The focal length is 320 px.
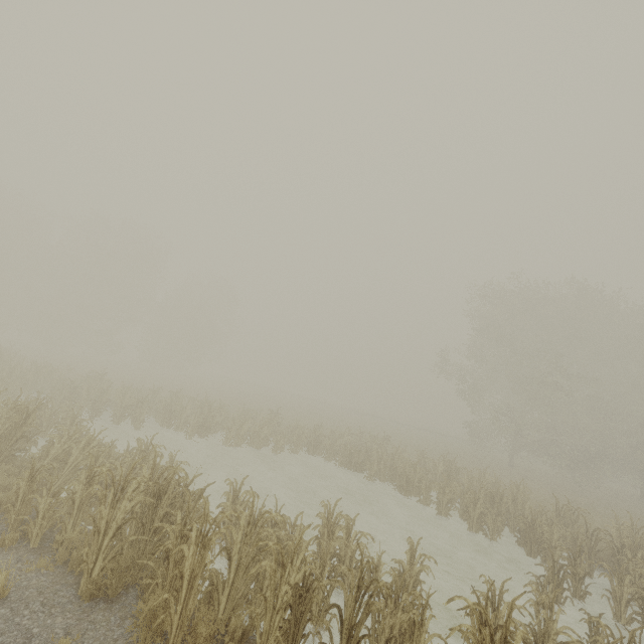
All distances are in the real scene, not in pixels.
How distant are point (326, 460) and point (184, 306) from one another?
33.0 metres

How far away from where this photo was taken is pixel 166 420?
17375mm

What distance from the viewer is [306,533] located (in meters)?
10.4

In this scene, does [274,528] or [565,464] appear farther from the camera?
[565,464]

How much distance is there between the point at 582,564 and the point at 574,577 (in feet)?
1.40

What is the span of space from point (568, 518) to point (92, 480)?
1623 cm

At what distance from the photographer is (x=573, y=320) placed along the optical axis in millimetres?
26203

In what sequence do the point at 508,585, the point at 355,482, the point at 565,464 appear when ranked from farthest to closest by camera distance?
the point at 565,464 > the point at 355,482 > the point at 508,585

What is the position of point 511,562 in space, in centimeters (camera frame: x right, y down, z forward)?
(654, 831, 1110)

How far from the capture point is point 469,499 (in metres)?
12.6

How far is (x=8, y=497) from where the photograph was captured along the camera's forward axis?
652cm

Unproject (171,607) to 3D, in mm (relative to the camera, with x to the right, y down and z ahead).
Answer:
(-2029, 3848, 4344)

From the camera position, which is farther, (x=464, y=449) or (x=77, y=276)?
(x=77, y=276)

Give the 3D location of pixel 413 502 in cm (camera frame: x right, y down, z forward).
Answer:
(428, 850, 1515)

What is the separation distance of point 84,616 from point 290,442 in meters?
14.0

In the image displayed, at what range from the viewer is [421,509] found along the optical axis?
14719 mm

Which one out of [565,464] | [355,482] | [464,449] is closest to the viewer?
[355,482]

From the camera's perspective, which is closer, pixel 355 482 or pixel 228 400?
pixel 355 482

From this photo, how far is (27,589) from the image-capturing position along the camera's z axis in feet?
16.0
